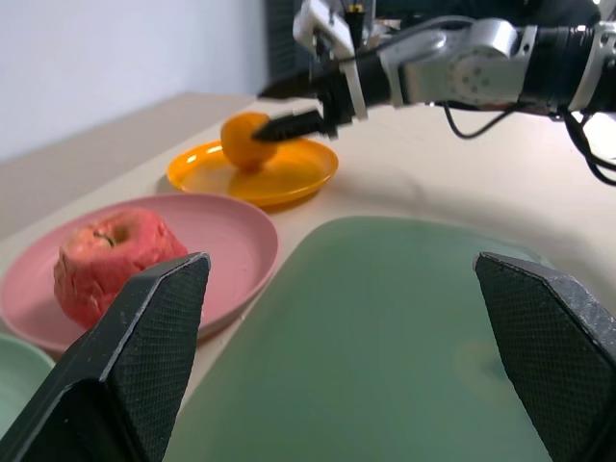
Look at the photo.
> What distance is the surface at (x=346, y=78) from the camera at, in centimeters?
33.8 centimeters from the camera.
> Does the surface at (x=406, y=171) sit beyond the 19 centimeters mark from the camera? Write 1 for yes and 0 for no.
1
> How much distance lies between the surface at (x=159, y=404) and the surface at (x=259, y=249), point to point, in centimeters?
Best guess: 24.3 centimeters.
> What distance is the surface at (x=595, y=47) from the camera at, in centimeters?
The camera is 27.3 centimeters from the surface at (x=595, y=47).
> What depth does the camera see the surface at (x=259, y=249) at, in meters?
The camera is 0.311 meters from the surface at (x=259, y=249).
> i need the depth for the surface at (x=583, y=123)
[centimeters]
The surface at (x=583, y=123) sits about 32.5 centimeters away.
